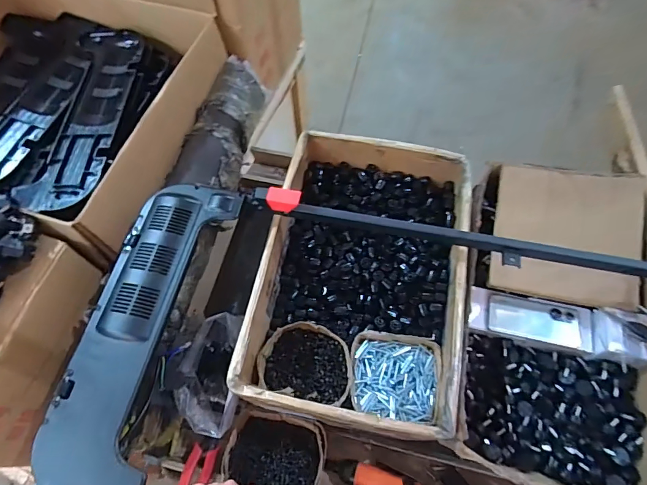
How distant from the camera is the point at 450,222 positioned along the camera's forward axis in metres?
0.800

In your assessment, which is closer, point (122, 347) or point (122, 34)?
point (122, 347)

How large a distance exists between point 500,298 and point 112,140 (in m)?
0.797

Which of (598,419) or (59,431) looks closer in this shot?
(59,431)

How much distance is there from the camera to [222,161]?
31.07 inches

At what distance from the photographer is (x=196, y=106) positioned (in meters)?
0.847

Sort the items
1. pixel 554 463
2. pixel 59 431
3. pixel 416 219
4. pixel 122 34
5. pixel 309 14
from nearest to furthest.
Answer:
pixel 59 431, pixel 554 463, pixel 416 219, pixel 122 34, pixel 309 14

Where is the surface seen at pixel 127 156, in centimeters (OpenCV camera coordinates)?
(-34.0, -14.8, 69.5)

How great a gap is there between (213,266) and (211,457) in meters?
0.403

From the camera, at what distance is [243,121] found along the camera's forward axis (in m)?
0.858

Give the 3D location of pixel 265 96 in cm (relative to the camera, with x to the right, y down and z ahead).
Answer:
(-14.1, -35.6, 98.0)

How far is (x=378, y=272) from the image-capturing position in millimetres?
805

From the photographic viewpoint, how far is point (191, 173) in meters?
0.772

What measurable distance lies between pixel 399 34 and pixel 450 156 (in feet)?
6.056

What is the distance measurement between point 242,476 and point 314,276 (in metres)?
0.372

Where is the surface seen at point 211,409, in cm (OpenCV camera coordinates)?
(-20.7, 31.1, 73.9)

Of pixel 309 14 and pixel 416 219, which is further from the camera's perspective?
pixel 309 14

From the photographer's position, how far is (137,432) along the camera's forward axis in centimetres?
66.7

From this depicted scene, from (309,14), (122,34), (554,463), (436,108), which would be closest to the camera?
(554,463)

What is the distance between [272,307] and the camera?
30.51 inches

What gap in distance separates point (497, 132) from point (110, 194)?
1838mm

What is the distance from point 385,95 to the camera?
84.60 inches

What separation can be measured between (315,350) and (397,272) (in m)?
0.224
